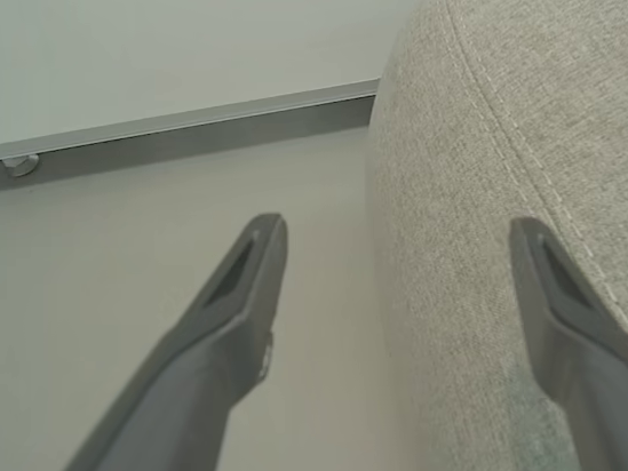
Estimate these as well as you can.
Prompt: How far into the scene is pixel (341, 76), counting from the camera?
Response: Close to 0.581 m.

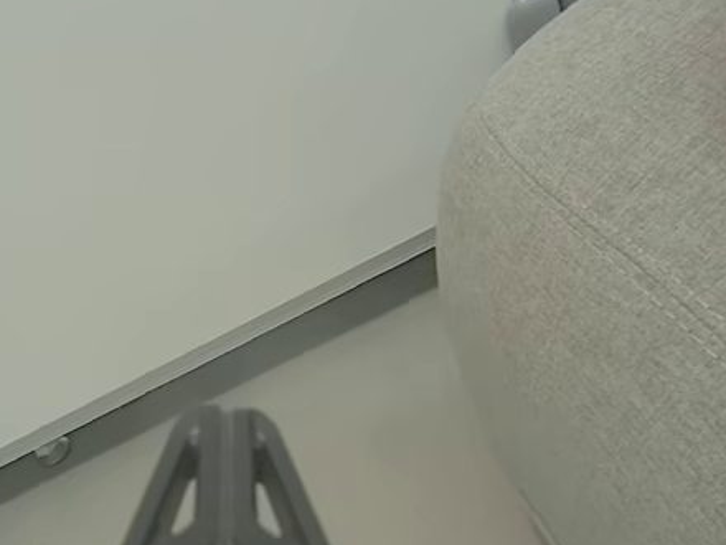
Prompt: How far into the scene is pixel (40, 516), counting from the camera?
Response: Close to 0.749 m.

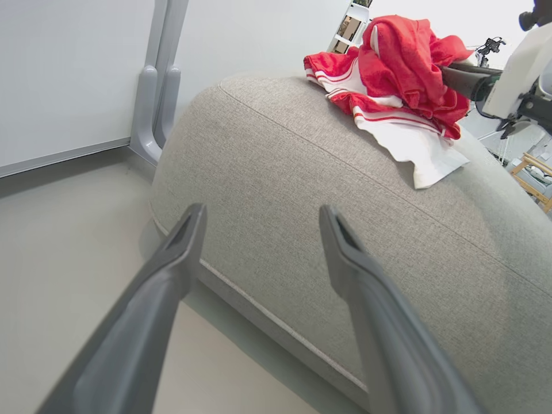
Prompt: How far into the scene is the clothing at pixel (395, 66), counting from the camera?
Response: Close to 0.313 m.

